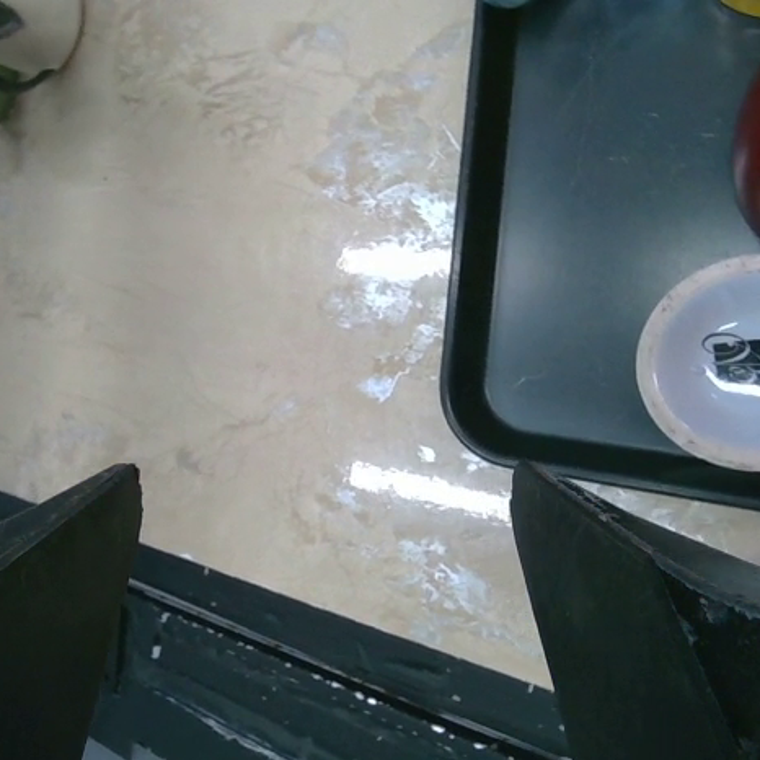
Query: To push the white ceramic mug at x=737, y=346 off the nearer of the photo's left and right edges, which side of it do I poke, left or right?
Result: left
Query: Which sideways direction, left or right, would not bring the gripper nearer to the white ceramic mug as the camera sees it?
Result: left
